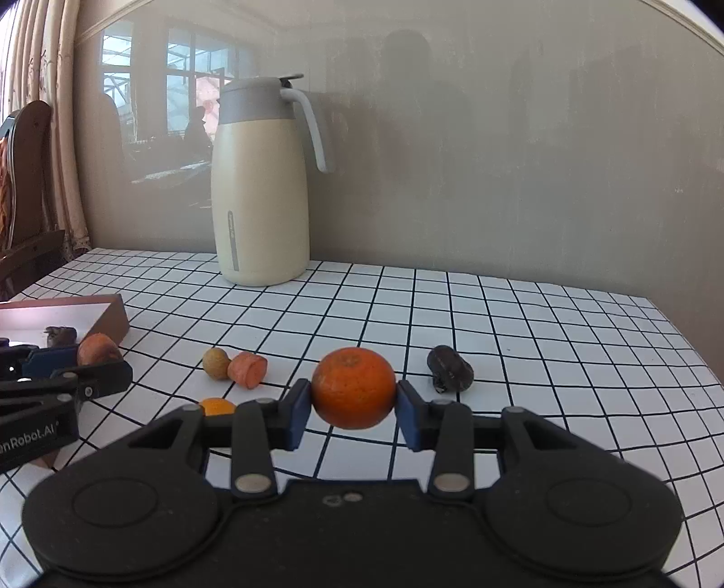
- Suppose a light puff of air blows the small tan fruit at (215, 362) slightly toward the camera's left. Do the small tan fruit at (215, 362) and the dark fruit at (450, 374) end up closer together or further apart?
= further apart
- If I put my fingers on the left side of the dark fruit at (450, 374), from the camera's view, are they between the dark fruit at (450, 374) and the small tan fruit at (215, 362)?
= yes
